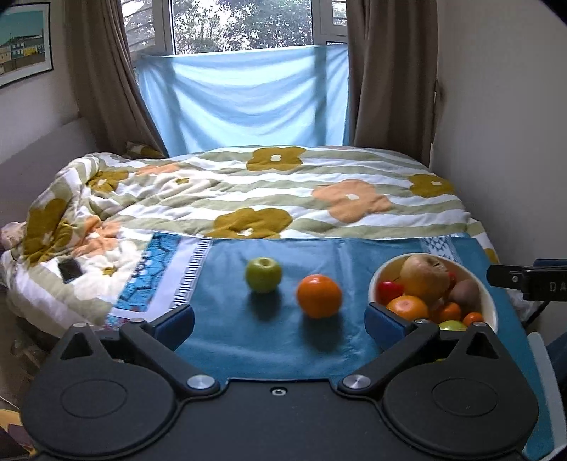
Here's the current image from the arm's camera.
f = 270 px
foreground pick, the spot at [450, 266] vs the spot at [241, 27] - The spot at [450, 266]
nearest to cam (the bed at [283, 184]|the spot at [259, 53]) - The bed at [283, 184]
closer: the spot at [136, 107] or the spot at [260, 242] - The spot at [260, 242]
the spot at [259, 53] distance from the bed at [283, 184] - 0.905 metres
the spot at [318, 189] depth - 0.969 metres
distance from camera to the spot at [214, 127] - 1.515 metres
